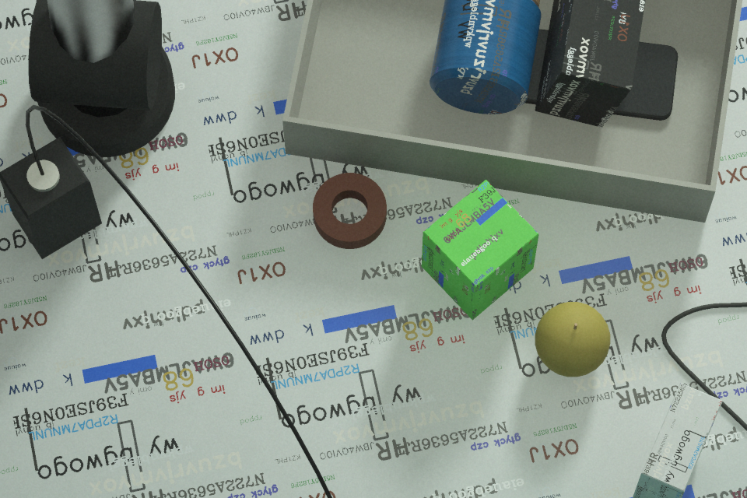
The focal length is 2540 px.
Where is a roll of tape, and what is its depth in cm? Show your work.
Location: (355, 191)
Edges: (349, 173), (349, 248)
Span in pixels = 248 - 173 = 75 px
Real span ~ 6.9 cm
Distance = focal length * real span / span in pixels = 2540 * 6.9 / 75 = 233.7 cm
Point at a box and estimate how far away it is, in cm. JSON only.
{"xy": [478, 249], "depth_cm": 216.1}
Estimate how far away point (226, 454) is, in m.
2.19
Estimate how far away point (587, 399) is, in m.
2.21
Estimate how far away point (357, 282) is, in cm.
224.4
